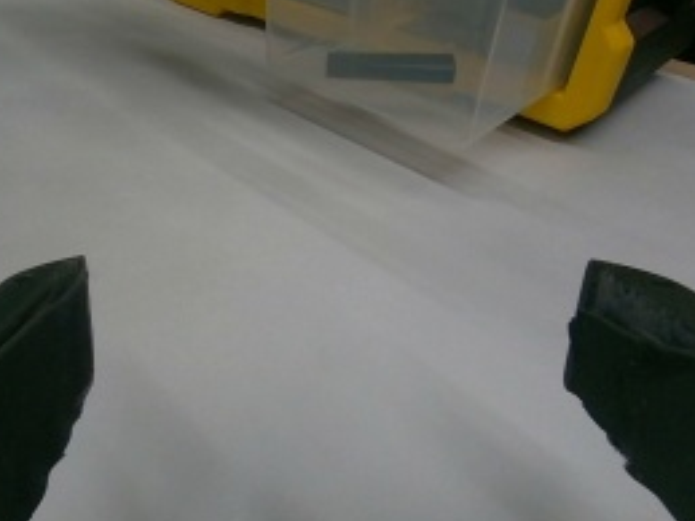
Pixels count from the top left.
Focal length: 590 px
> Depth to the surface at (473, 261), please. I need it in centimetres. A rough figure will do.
22
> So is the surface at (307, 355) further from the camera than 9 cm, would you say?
yes
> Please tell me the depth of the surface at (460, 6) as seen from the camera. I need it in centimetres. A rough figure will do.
21
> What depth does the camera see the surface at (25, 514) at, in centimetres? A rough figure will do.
7
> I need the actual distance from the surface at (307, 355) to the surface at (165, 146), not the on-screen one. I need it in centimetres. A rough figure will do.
14
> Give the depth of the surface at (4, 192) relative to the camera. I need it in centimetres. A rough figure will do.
22
